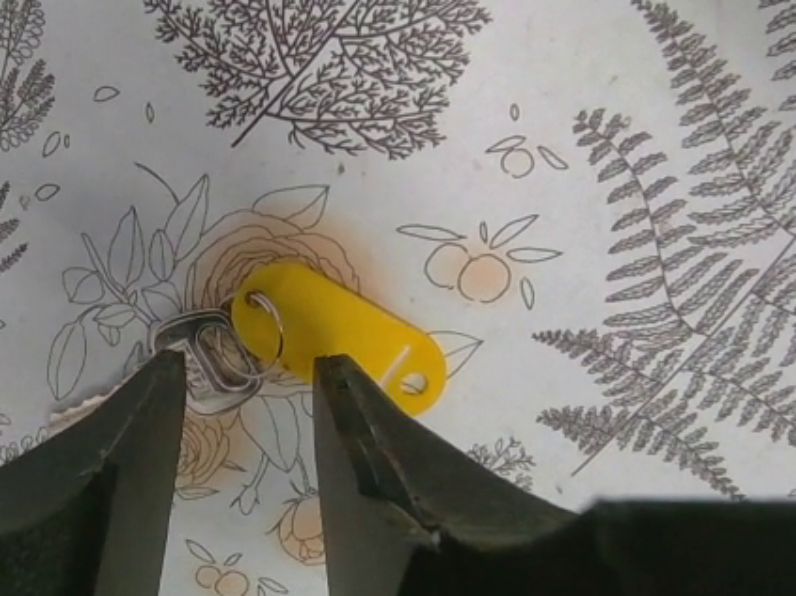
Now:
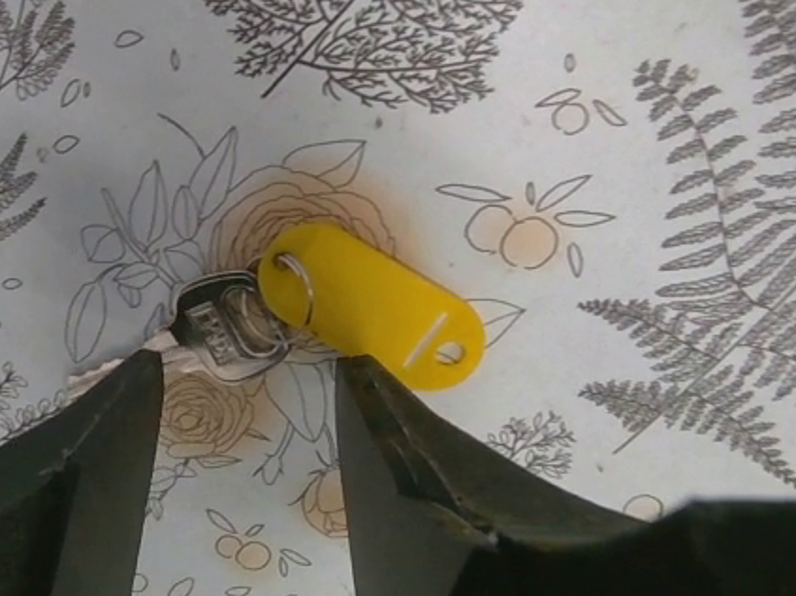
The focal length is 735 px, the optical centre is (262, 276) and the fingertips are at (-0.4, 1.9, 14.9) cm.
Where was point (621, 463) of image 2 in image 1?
[579, 485]
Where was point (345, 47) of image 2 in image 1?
[308, 100]
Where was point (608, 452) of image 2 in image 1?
[566, 474]
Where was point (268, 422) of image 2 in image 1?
[243, 453]
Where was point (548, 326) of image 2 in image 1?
[505, 356]
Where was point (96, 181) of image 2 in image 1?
[76, 226]
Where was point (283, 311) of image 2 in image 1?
[256, 346]
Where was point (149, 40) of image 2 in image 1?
[125, 94]
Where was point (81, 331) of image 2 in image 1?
[63, 370]
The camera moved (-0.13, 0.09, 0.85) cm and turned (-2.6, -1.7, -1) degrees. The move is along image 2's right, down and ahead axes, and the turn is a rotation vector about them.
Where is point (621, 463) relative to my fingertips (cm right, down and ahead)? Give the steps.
Same point in image 1: (579, 485)
Lens distortion: small, but the shift is too small to rely on once the turn is undone
Depth ≈ 15.3 cm
Right of the camera = (x - centre x) × depth / focal length = (621 - 262) × 15.3 / 735 = 7.5 cm
Down from the camera = (y - centre y) × depth / focal length = (463 - 276) × 15.3 / 735 = 3.9 cm
From the fingertips = (right, down, depth) - fingertips = (7.5, 3.9, 15.3) - (-0.4, 1.9, 14.9) = (7.9, 2.0, 0.4) cm
Would closing now pinch that exact spot? no
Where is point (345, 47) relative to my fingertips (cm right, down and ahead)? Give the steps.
Same point in image 1: (308, 100)
Lens distortion: small
Without the rotation = (308, 100) rotated by (2.6, 1.7, 1) degrees = (334, 65)
Shift in y = 65 - 47 = 18 px
Pixels from centre = 65 - 276 = -211 px
Depth = (focal length × move down - pixels from centre × move ahead) / shift = (735 × 0.09 - (-211) × 0.85) / 18 = (66.15 - (-179.35)) / 18 = 245.5 / 18 = 13.6 cm
Right of the camera = (x - centre x) × depth / focal length = (345 - 262) × 13.6 / 735 = 1.5 cm
Down from the camera = (y - centre y) × depth / focal length = (47 - 276) × 13.6 / 735 = -4.2 cm
From the fingertips = (right, down, depth) - fingertips = (1.5, -4.2, 13.6) - (-0.4, 1.9, 14.9) = (1.9, -6.1, -1.3) cm
Would closing now pinch that exact spot? no
